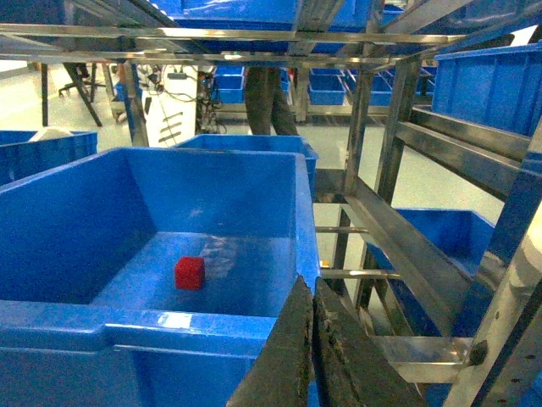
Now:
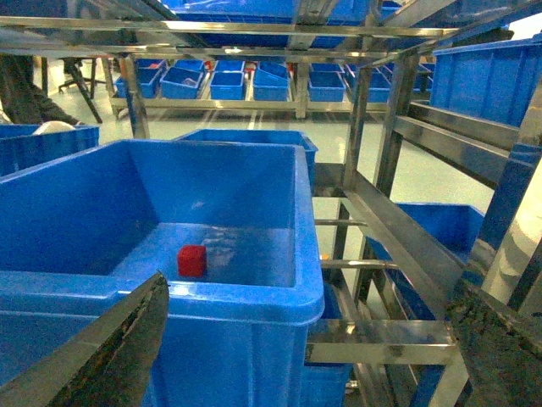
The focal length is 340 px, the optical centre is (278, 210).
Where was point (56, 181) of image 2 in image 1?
[49, 192]
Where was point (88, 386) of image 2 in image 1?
on the gripper
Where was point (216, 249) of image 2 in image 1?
[215, 260]
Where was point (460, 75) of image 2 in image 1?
[462, 80]
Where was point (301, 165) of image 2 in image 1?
[301, 175]
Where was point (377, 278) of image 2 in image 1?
[378, 284]
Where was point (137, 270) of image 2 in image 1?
[134, 282]
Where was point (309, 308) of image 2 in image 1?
hidden
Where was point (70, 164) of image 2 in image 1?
[65, 174]
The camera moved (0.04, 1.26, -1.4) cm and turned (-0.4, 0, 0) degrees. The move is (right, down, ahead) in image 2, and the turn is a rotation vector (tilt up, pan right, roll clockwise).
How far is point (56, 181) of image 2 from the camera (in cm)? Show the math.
Match in image 1: (49, 192)
Lens distortion: small
Without the rotation = (49, 192) rotated by (0.4, 0, 0) degrees = (49, 190)
Disparity in y = 190 - 181 = 9 px, too small to triangulate
Estimated depth ≈ 46.4 cm
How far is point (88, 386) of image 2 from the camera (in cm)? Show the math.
Match in image 1: it moves with the camera, so can't triangulate
Estimated depth ≈ 6.5 cm
